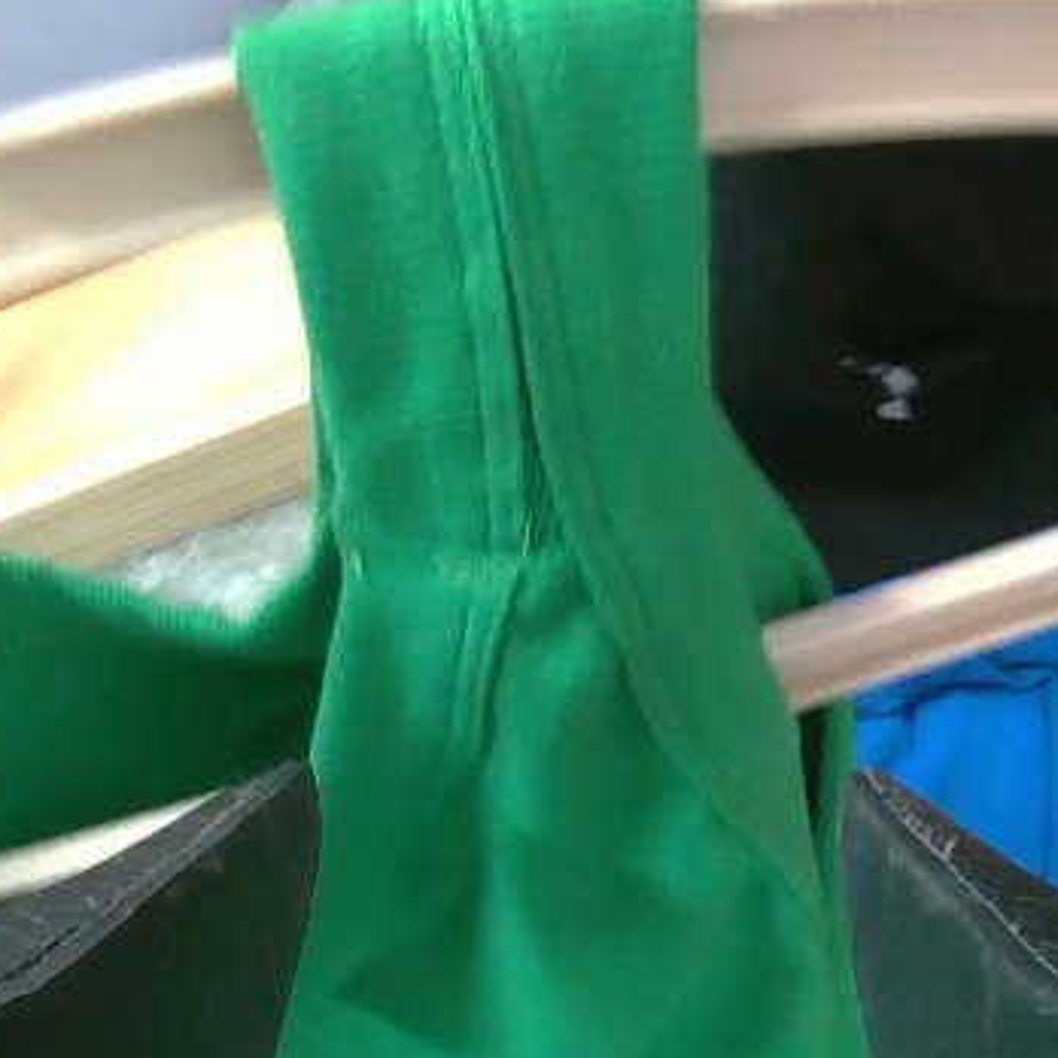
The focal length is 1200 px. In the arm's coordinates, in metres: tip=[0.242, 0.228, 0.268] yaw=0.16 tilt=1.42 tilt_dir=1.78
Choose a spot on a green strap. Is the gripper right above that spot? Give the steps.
Green strap: at (530, 682)
Spot straight below the gripper: (668, 902)
Gap right in the picture ~ -0.005 m
Gap up in the picture ~ 0.016 m
Picture right, in the arm's axes = (cos(yaw), sin(yaw)) = (cos(0.16), sin(0.16)) = (0.987, 0.159)
Picture up, in the arm's axes = (-sin(yaw), cos(yaw)) = (-0.159, 0.987)
Move = gap right * picture right + gap up * picture up = -0.005 * (0.987, 0.159) + 0.016 * (-0.159, 0.987) = (-0.007, 0.015) m
New position = tip + move = (0.242, 0.228) + (-0.007, 0.015) = (0.235, 0.243) m
Length of the move = sqrt((-0.007)**2 + 0.015**2) = 0.017 m
Lined up (within 0.02 m)? 0.017 < 0.02, so yes
